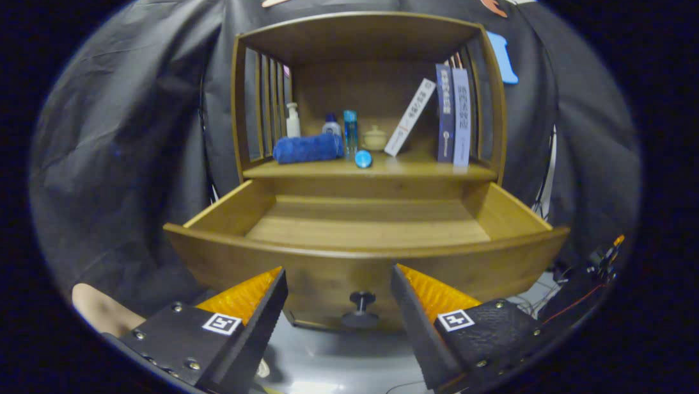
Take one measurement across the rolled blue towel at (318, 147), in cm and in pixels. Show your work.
True span ≈ 17.1 cm
Edges: (272, 152), (343, 145)
Span in the image = sqrt((343 - 272)^2 + (152 - 145)^2) = 71 px
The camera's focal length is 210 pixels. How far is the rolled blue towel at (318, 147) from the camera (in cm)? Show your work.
Distance = focal length * true span / span in the image = 210 * 17.1 / 71 = 50.6 cm
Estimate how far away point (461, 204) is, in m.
0.471
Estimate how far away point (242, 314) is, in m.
0.076
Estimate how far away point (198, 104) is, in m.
0.624
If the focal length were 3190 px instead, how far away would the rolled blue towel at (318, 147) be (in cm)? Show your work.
Distance = focal length * true span / span in the image = 3190 * 17.1 / 71 = 768.3 cm
